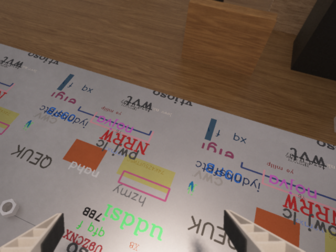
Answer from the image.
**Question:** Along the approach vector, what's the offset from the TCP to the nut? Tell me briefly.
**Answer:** To be level with the nut, the gripper must still advance 11.4 cm.

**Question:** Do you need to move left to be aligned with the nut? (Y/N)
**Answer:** Y

